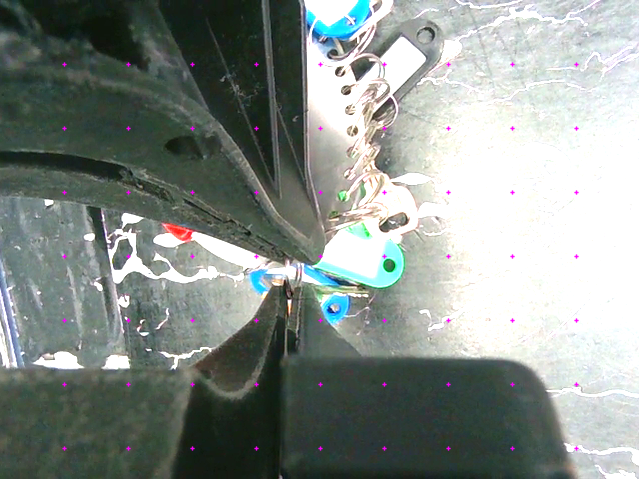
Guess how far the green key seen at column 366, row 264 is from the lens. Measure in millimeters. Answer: Looks like 179 millimeters.
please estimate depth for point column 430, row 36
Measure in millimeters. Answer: Approximately 176 millimeters.
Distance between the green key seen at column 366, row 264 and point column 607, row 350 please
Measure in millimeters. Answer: Just about 109 millimeters.
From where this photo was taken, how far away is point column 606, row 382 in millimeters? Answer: I'd estimate 184 millimeters.
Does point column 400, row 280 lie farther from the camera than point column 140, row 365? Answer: no
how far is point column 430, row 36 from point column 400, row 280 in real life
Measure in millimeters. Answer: About 103 millimeters.
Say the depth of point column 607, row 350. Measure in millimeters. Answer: 182 millimeters.
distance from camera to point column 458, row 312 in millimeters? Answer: It's about 191 millimeters away.
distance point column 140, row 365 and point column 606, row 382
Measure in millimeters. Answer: They're about 222 millimeters apart.
